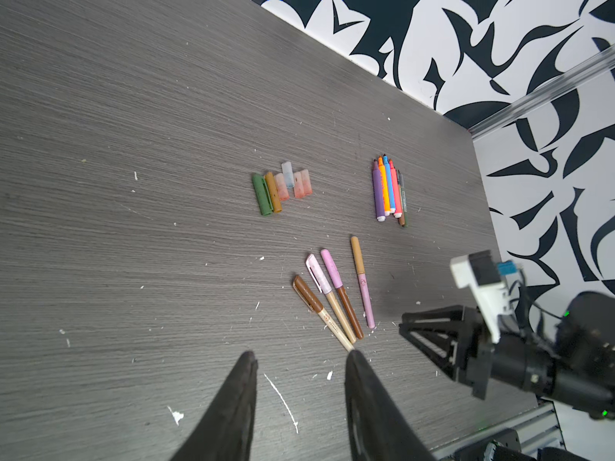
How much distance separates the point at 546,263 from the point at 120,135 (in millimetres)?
955

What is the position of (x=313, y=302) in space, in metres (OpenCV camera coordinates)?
(0.008, 0.093, 0.367)

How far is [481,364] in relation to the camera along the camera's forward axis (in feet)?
0.981

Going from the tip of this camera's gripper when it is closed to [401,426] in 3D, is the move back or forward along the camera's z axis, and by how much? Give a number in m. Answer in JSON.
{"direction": "back", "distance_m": 0.033}

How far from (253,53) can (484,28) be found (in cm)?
52.8

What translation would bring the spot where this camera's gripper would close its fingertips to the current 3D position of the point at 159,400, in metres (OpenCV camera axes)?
(-0.145, 0.112, 0.165)

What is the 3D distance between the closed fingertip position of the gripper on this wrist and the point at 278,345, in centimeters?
26.1

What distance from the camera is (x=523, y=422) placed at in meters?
0.583

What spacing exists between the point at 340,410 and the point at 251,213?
28.0 centimetres

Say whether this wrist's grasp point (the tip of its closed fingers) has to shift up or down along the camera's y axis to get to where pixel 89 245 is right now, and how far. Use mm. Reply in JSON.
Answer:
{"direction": "up", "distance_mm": 33}

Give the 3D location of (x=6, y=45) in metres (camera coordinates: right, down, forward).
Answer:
(-0.320, -0.183, 0.256)

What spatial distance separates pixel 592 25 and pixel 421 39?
0.370 m

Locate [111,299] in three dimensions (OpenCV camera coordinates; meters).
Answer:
(-0.199, 0.064, 0.258)

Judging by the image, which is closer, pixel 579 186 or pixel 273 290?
pixel 273 290

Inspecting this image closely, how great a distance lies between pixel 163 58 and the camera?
0.344 m

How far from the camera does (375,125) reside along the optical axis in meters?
0.571

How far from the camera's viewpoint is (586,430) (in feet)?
2.033

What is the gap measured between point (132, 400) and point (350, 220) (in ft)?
1.195

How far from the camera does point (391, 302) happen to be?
0.463 metres

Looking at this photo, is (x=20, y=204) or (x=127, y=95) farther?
(x=127, y=95)

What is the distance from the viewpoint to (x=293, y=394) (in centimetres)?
33.4

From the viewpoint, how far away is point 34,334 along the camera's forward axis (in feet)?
0.737

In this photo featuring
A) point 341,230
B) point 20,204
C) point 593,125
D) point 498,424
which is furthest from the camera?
point 593,125

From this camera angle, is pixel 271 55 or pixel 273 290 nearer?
pixel 273 290

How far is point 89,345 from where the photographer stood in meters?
0.242

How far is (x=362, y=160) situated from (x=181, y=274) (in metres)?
0.382

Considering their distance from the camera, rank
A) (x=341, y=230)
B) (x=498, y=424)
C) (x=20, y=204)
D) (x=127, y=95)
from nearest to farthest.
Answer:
(x=20, y=204), (x=127, y=95), (x=341, y=230), (x=498, y=424)
